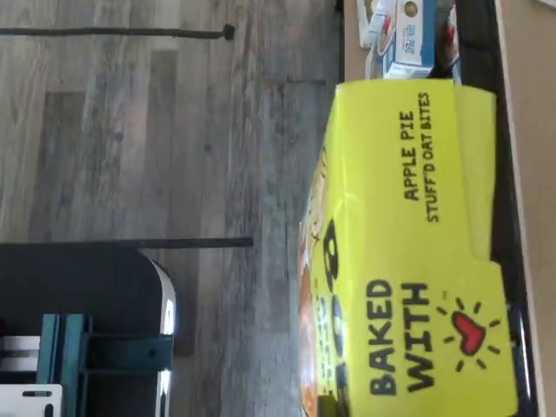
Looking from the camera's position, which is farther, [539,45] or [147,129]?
[147,129]

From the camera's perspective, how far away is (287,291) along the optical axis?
3.211 ft

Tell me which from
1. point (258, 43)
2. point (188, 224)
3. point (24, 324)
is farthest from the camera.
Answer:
point (258, 43)

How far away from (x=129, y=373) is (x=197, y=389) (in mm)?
375

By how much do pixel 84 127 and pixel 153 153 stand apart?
0.497 feet

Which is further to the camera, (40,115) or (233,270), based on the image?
(40,115)

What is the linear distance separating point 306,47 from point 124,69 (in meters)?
0.386

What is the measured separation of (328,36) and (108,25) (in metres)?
0.475

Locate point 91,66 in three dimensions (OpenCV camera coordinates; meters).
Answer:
(-0.406, -0.317, 1.104)

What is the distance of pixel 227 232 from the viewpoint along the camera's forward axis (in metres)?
1.008

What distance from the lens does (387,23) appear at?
0.879 m

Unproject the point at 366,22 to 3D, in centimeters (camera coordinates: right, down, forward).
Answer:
(15.0, -36.4, 98.1)

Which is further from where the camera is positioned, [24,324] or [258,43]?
[258,43]

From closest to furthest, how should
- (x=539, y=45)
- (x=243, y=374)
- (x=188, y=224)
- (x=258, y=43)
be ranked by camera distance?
(x=539, y=45) < (x=243, y=374) < (x=188, y=224) < (x=258, y=43)

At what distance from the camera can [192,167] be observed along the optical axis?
3.425ft

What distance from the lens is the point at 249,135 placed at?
106.5 cm

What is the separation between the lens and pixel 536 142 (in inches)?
11.48

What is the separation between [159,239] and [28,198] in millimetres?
269

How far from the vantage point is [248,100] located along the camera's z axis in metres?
1.087

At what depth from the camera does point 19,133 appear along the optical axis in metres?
1.058

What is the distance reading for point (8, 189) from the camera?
1.023m

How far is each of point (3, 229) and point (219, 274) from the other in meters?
0.420

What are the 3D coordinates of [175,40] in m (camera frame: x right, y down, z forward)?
(-0.234, -0.379, 1.124)
